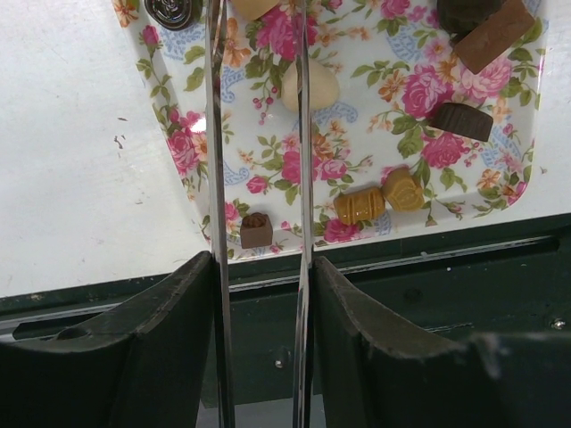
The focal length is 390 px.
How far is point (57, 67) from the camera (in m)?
0.224
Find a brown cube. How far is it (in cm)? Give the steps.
Pixel: (255, 231)
Endpoints: (254, 213), (257, 246)
Size in pixels = sqrt((257 - 254)**2 + (246 - 213)**2) = 33 px
True size ~ 2.2 cm
Depth = focal length * true size / size in pixels = 390 * 2.2 / 33 = 26.0 cm
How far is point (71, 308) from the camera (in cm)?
32.9
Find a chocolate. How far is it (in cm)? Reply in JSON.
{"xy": [508, 24], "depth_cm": 19.3}
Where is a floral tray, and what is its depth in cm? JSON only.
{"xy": [379, 42], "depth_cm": 21.2}
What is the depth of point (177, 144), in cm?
23.4
